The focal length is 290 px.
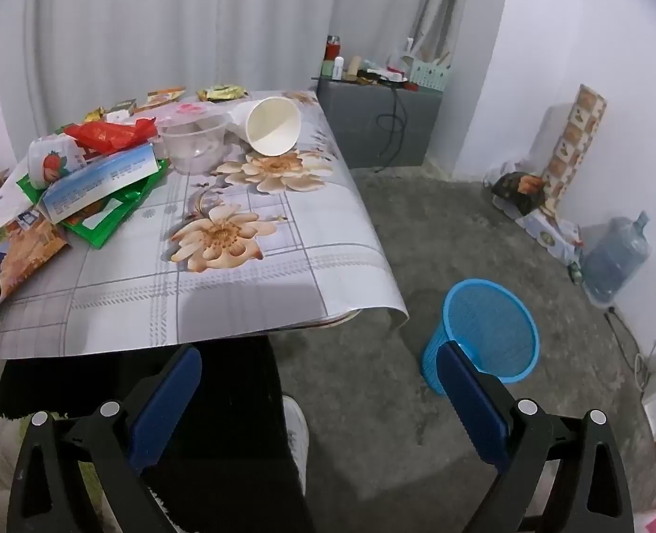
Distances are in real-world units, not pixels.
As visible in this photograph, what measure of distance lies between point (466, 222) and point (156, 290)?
1193 mm

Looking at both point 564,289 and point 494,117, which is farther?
point 494,117

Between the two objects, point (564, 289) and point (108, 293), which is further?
point (564, 289)

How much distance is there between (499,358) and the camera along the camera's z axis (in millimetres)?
601

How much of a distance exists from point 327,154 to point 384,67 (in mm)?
1212

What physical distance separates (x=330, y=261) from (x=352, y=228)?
0.162 feet

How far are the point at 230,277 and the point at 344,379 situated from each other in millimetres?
517

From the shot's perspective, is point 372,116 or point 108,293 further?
point 372,116

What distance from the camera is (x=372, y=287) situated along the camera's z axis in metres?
0.22

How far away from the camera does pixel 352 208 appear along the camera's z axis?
287mm

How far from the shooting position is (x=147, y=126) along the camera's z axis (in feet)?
0.74

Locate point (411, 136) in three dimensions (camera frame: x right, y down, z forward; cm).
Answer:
(39.6, -60.9, 123.4)

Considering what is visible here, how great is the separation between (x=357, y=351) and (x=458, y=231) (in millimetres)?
680

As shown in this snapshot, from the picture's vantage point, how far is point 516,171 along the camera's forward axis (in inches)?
46.40

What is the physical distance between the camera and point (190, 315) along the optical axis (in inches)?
7.05

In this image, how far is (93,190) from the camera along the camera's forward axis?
208 millimetres

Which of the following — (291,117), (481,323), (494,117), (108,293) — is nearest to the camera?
(108,293)

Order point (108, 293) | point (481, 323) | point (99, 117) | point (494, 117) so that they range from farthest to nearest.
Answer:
point (494, 117)
point (481, 323)
point (99, 117)
point (108, 293)

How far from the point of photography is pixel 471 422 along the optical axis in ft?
0.24

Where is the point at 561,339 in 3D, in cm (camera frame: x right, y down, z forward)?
(83.8, 25.8, 76.7)

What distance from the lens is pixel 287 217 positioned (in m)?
0.25

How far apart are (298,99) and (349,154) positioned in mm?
726

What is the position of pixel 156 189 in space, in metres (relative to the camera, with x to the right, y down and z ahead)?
(-0.190, -0.086, 0.274)
